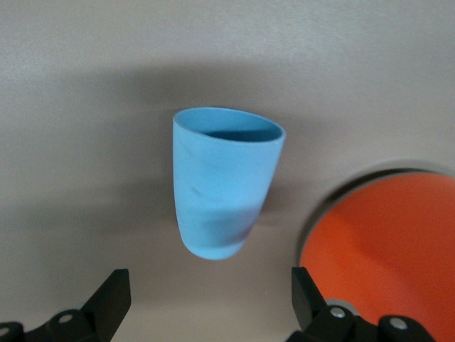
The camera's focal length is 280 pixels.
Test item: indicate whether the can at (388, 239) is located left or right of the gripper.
Right.
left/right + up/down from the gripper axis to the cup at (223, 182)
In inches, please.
Right: 0.3 in; up: 2.0 in.
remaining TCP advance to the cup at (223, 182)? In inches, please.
About 0.9 in.
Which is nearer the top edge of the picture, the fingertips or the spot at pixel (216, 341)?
The fingertips.
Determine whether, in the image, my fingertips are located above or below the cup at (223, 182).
Below.
